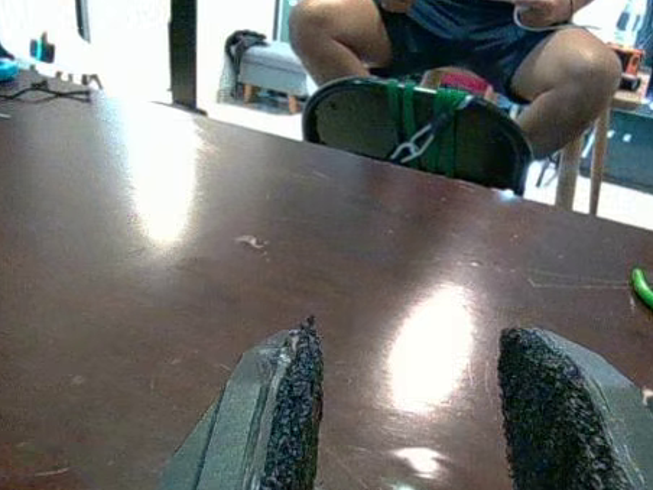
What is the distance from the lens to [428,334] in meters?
0.332

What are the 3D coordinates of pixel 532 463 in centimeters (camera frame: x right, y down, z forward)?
(3.3, 3.5, 9.0)

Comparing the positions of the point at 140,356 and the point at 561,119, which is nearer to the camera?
the point at 140,356

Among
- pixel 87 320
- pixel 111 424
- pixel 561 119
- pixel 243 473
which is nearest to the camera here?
pixel 243 473

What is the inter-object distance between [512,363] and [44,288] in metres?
0.315

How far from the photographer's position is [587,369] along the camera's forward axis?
3.36 inches

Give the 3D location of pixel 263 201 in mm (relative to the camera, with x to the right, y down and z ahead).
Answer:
(-55, -38, 524)

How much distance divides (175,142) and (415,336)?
44.1cm

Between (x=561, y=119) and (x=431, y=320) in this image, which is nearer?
(x=431, y=320)

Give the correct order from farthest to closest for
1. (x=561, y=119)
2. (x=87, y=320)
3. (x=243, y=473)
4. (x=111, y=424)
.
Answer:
(x=561, y=119) → (x=87, y=320) → (x=111, y=424) → (x=243, y=473)

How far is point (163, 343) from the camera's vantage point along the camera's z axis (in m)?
0.308

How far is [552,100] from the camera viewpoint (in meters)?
1.086

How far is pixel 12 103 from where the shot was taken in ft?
2.418

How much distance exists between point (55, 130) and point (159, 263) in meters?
0.349

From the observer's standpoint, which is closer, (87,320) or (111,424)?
(111,424)

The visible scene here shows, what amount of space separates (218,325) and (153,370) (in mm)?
51

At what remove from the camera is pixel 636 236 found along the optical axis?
0.547 metres

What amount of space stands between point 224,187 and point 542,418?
0.486 m

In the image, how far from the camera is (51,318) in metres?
0.322

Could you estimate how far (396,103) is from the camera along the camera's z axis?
0.994 meters

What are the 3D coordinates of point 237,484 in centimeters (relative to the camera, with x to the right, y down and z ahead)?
(-1.1, 2.9, 7.1)

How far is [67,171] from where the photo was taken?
0.545 m

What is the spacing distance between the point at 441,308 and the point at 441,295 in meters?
0.019
